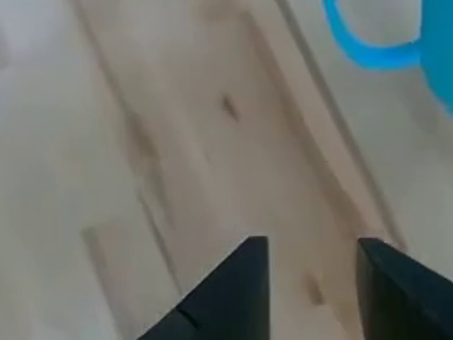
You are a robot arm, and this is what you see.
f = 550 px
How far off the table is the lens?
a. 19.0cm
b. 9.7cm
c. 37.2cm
c.
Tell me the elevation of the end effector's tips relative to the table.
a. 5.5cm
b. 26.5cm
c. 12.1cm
b.
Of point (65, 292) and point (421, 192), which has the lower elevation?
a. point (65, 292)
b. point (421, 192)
a.
